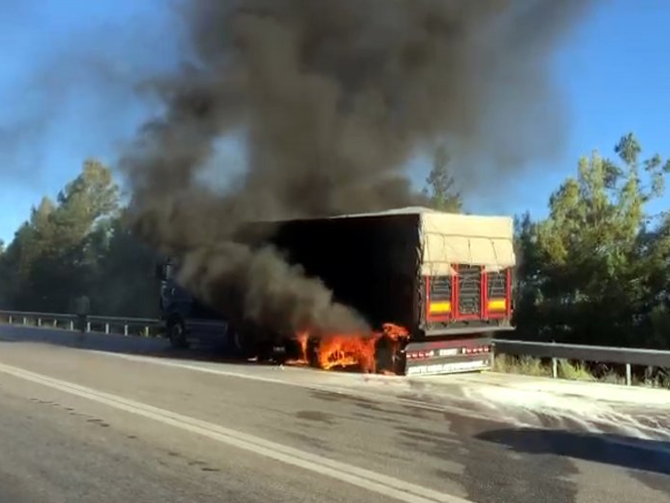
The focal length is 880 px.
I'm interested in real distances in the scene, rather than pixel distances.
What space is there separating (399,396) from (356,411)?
1677mm

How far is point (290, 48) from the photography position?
775 inches

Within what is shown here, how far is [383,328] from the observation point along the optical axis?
15002 mm

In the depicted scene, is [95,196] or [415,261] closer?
[415,261]

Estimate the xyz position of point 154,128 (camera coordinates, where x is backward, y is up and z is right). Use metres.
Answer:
(-19.61, 2.74, -4.03)

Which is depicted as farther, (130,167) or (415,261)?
(130,167)

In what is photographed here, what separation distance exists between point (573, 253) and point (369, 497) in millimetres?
23027

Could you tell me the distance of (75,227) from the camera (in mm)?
57154

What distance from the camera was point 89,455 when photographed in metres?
7.46

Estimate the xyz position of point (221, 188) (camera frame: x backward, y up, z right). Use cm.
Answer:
(-1899, 135, -245)

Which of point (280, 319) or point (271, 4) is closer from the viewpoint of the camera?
point (280, 319)

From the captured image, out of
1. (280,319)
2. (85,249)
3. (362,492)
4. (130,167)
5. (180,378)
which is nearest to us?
(362,492)

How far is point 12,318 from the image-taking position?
4155 centimetres

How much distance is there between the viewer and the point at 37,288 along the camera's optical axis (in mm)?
56953

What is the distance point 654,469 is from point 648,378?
8.94m

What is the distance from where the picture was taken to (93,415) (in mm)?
9762

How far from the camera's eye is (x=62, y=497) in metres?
6.05

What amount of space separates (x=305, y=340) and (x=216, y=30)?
7.81m

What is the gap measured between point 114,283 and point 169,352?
105 ft

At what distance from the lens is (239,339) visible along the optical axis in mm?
17999

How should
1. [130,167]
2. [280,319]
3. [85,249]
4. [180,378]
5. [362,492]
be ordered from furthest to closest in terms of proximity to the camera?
1. [85,249]
2. [130,167]
3. [280,319]
4. [180,378]
5. [362,492]

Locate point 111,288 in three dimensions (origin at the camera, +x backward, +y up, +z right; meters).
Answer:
(-50.66, -2.15, -12.86)

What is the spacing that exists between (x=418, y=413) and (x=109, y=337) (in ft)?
60.8
